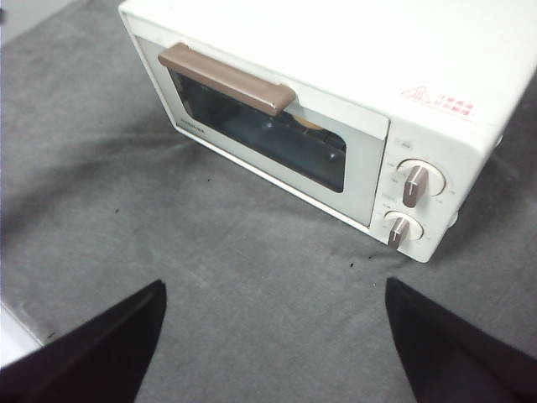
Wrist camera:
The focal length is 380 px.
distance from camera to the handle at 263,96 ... 299 mm
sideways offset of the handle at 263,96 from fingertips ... 9 mm left
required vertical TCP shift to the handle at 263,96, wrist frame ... 41 mm up
